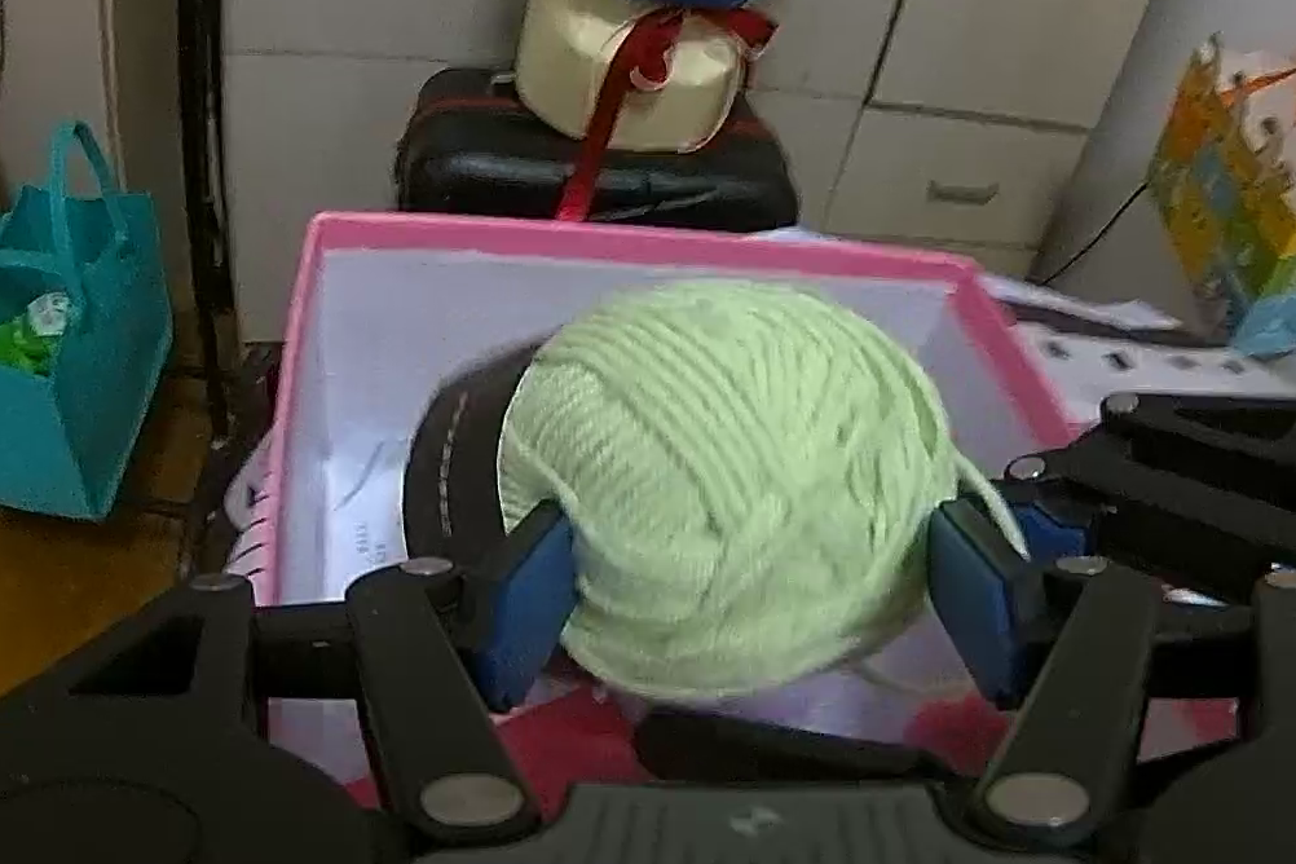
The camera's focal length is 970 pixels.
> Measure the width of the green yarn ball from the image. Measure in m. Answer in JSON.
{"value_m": 0.065}
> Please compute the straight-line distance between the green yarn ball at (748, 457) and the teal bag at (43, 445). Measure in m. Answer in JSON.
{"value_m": 0.840}
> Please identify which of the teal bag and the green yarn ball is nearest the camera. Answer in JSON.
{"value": "green yarn ball"}
